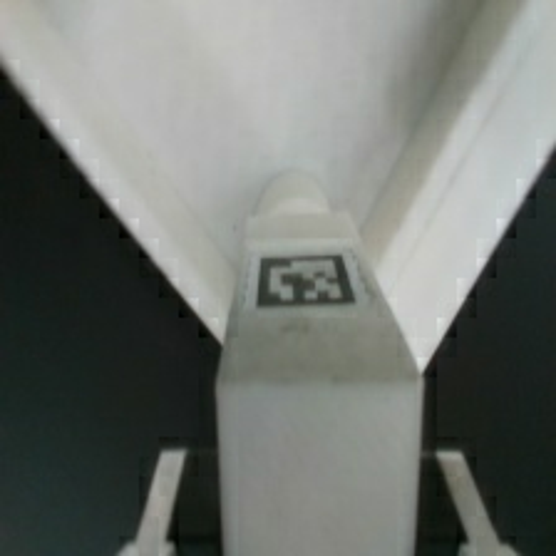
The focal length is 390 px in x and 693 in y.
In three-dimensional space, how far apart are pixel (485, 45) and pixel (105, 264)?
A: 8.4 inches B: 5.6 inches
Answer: B: 5.6 inches
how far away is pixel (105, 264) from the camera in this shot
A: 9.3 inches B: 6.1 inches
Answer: B: 6.1 inches
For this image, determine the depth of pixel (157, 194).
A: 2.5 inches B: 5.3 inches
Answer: B: 5.3 inches
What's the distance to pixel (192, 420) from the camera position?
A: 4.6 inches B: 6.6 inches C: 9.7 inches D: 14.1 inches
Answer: B: 6.6 inches
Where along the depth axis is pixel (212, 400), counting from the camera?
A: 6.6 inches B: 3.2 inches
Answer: A: 6.6 inches
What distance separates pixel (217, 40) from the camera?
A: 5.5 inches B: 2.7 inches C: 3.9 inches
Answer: A: 5.5 inches
